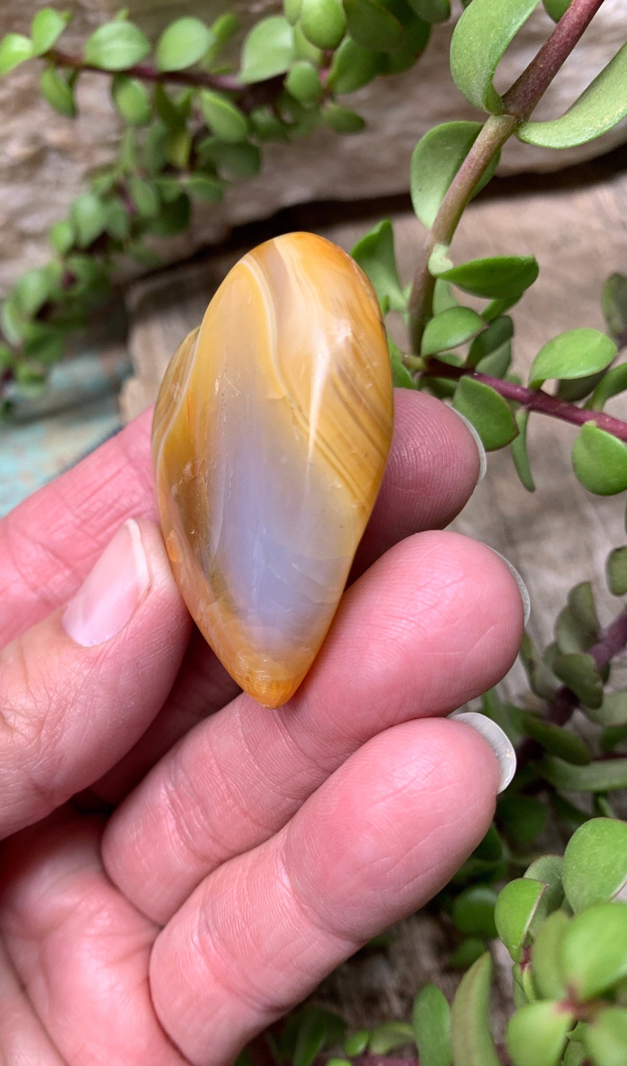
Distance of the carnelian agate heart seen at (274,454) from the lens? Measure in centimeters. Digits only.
13.9
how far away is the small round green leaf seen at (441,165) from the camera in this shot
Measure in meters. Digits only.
0.150
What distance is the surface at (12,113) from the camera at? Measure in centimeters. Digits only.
23.3
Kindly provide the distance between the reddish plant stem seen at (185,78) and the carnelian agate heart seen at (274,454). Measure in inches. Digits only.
3.2
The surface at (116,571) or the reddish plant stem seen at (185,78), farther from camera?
reddish plant stem seen at (185,78)
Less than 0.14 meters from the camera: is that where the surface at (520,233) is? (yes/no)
No.
